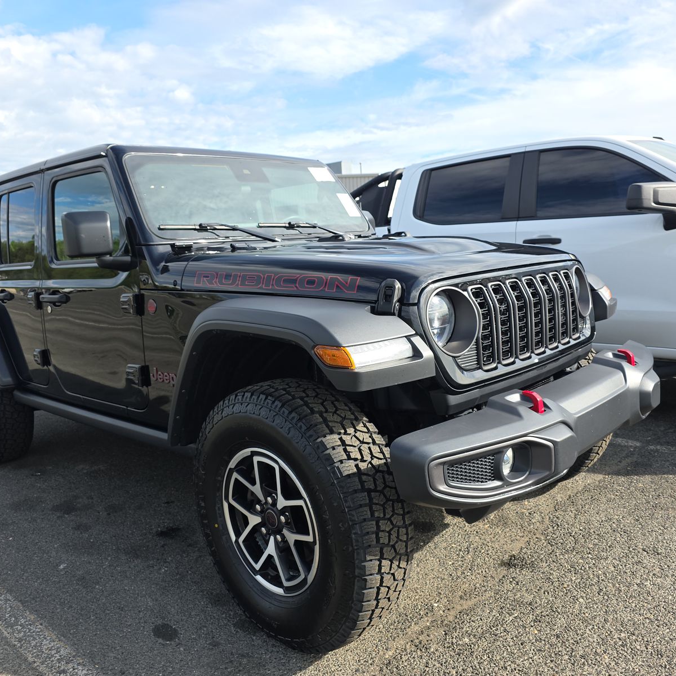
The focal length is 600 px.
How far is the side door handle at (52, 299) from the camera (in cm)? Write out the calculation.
Opposite edges: (38, 299), (70, 299)
Physical size ≈ 15.9 cm
Size in pixels = 70 − 38 = 32 px
Depth = focal length × physical size ÷ size in pixels = 600 × 15.9 ÷ 32 = 298.1 cm
